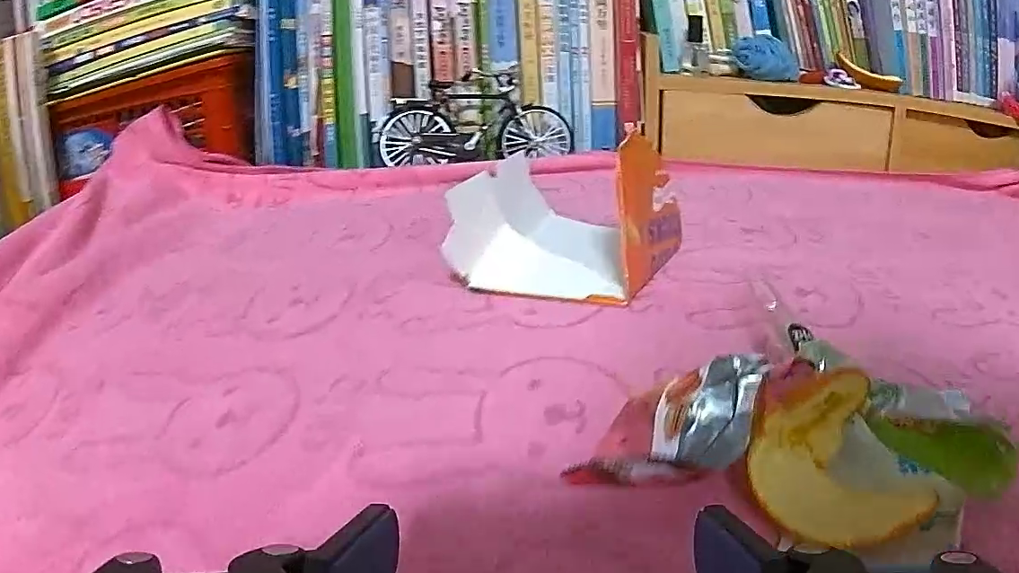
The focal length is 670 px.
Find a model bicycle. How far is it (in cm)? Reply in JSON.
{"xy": [478, 127], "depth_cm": 59.0}
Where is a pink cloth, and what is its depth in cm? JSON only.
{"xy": [197, 371], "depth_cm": 28.4}
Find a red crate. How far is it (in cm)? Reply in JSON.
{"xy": [162, 112], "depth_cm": 49.1}
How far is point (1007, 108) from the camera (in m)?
0.553
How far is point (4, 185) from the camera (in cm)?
43.7
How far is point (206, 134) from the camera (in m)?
0.524
